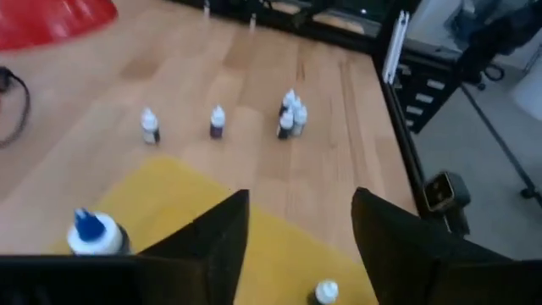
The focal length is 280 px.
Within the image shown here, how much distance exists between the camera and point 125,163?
1.055 feet

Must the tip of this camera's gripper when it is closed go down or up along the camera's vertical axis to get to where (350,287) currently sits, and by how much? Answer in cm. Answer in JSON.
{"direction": "down", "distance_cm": 12.0}

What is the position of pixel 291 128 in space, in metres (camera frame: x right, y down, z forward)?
(0.027, -0.040, 0.405)

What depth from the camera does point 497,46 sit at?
2.012ft

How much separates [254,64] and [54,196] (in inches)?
14.98

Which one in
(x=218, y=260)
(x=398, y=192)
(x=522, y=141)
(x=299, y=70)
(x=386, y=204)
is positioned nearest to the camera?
(x=218, y=260)

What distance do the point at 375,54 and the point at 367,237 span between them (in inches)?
26.62

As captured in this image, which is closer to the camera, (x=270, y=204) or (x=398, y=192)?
(x=270, y=204)

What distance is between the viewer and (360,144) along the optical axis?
1.460 ft

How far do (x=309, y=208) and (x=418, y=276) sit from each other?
0.282 meters

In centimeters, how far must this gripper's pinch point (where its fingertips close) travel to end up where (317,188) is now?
26.0

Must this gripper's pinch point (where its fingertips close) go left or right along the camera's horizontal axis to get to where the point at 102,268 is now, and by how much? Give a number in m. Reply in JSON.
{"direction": "left", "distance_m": 0.032}

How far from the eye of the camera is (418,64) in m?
0.671

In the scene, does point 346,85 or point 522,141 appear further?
point 522,141

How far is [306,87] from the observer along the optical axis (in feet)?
1.692

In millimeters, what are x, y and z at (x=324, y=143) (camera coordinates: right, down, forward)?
(79, -18, 426)

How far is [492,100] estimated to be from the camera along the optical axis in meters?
2.625

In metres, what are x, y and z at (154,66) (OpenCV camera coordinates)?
(-0.198, -0.148, 0.453)

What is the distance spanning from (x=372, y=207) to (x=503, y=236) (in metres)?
1.910

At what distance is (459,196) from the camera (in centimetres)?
33.5

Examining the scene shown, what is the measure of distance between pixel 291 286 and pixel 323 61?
47.9cm

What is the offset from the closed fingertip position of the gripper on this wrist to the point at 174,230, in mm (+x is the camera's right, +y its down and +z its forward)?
(-114, 58, 175)

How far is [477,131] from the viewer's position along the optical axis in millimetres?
2166

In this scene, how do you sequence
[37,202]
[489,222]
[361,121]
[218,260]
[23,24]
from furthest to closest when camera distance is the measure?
[489,222]
[361,121]
[37,202]
[23,24]
[218,260]

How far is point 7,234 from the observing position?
246 millimetres

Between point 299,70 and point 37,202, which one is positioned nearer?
point 37,202

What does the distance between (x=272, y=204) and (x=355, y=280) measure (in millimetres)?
123
